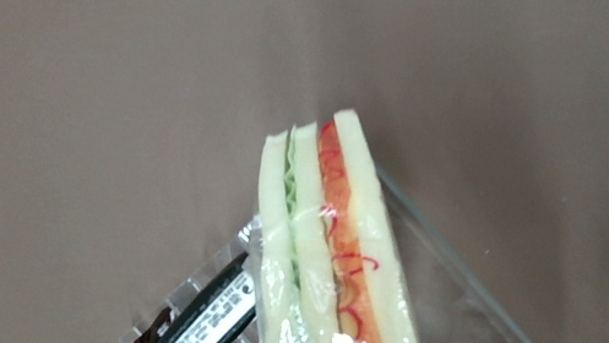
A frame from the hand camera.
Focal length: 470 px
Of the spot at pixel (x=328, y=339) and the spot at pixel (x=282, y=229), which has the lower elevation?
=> The spot at pixel (x=282, y=229)
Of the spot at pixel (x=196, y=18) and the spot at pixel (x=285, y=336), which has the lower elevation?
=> The spot at pixel (x=196, y=18)
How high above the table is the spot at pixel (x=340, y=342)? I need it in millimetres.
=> 233 mm
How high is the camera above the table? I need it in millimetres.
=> 383 mm
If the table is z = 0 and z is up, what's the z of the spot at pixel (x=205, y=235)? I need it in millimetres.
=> 0 mm
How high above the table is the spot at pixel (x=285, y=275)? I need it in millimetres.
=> 211 mm
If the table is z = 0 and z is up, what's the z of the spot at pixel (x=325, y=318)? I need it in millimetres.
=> 226 mm
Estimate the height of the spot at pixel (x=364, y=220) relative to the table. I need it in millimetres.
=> 197 mm
